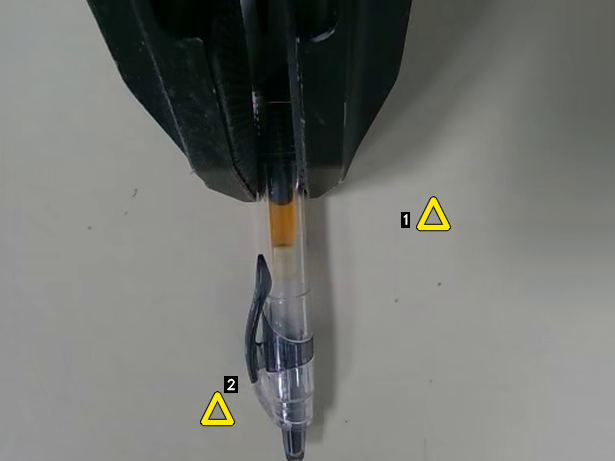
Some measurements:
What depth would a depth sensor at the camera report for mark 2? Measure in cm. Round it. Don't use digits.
eleven centimetres
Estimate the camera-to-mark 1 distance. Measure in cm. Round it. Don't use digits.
ten centimetres
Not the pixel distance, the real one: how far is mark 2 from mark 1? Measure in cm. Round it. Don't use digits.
seven centimetres
